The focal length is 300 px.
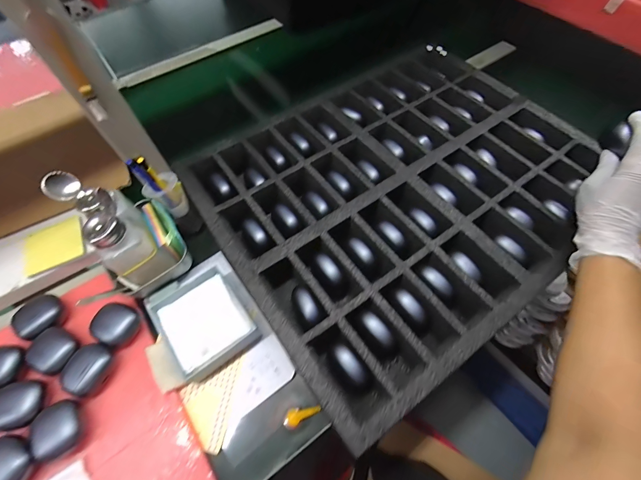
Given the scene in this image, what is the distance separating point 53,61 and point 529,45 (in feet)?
3.07

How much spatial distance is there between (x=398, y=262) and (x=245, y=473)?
295 millimetres

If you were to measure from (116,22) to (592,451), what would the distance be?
1247mm

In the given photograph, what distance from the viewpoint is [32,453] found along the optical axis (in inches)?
12.82

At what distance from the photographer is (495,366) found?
99.0 centimetres

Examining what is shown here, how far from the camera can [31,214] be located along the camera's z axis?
1.499 ft

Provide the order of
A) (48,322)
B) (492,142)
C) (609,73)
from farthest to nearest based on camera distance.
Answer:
(609,73)
(492,142)
(48,322)

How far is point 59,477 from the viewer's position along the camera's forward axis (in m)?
0.33

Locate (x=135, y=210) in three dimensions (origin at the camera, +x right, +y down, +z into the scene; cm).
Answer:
(-25.1, -4.0, 40.9)

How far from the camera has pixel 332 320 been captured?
0.34 m

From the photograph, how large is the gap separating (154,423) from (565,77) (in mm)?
1040

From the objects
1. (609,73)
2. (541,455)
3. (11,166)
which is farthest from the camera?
(609,73)

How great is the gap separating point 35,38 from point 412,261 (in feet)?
1.33

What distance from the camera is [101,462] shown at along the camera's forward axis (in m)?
0.34

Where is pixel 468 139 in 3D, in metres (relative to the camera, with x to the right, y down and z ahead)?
(0.225, -0.154, 0.460)

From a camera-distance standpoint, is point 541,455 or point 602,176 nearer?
point 541,455

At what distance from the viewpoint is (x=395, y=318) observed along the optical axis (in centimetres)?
33.6

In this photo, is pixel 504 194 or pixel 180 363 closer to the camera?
pixel 180 363

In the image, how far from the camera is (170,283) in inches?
16.94

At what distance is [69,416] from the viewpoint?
1.140 feet

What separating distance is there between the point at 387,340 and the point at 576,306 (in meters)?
0.19

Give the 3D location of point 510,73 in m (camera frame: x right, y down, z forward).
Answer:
(0.490, -0.431, 0.780)
